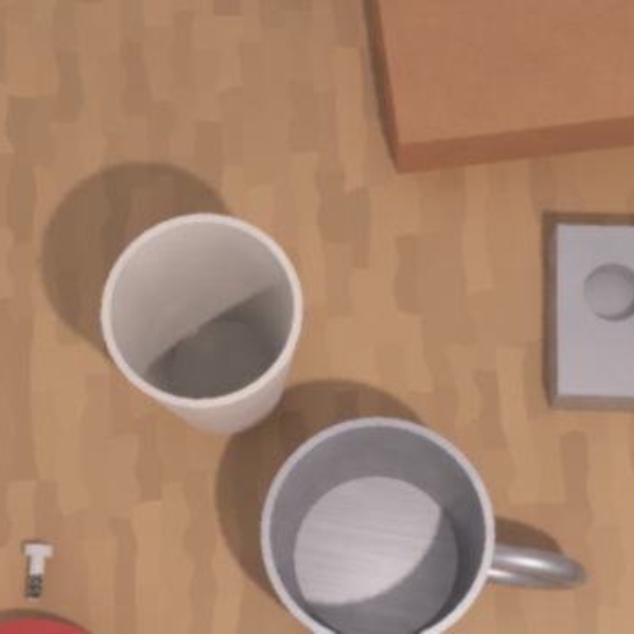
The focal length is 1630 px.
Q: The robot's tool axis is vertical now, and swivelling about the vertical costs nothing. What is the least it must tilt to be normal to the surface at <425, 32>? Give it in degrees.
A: About 0 deg.
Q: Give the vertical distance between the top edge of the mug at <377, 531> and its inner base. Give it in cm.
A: About 7.6 cm.
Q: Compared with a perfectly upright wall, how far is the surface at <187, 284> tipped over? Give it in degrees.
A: About 6 deg.
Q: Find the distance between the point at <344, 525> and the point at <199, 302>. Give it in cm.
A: About 11.1 cm.
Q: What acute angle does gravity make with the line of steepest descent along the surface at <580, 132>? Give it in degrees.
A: About 0 deg.
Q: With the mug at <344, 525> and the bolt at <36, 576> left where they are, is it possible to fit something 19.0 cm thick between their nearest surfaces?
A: No.
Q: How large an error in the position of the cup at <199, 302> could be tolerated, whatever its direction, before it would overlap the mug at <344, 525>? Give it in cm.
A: About 2.4 cm.
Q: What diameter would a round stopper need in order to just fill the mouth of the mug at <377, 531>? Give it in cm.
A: About 8.0 cm.
